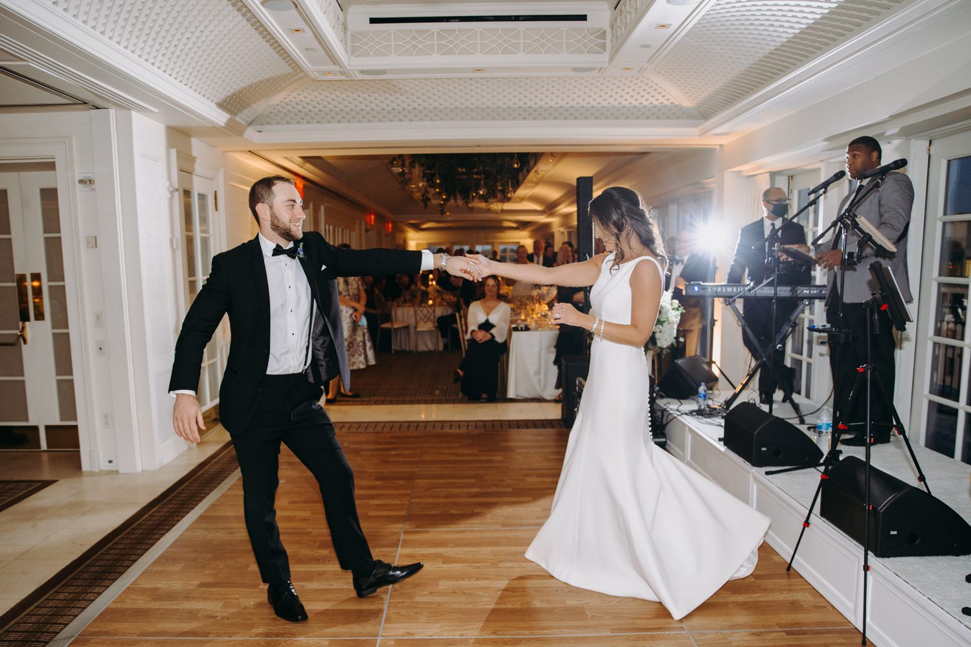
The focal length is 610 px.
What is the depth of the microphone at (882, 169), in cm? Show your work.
Edge pixels: (857, 180), (907, 162)
Real size across the view ≈ 25.0 cm
Apparent size = sqrt((907 - 857)^2 + (180 - 162)^2) = 53 px
Distance = focal length * real size / apparent size = 610 * 25.0 / 53 = 287.7 cm
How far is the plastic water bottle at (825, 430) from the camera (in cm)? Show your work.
Edge pixels: (827, 407), (825, 454)
Real size across the view ≈ 30.9 cm
Apparent size = sqrt((827 - 825)^2 + (454 - 407)^2) = 47 px
Distance = focal length * real size / apparent size = 610 * 30.9 / 47 = 401.0 cm
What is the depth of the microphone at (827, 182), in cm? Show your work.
Edge pixels: (809, 196), (845, 172)
Real size across the view ≈ 24.5 cm
Apparent size = sqrt((845 - 809)^2 + (196 - 172)^2) = 43 px
Distance = focal length * real size / apparent size = 610 * 24.5 / 43 = 347.6 cm
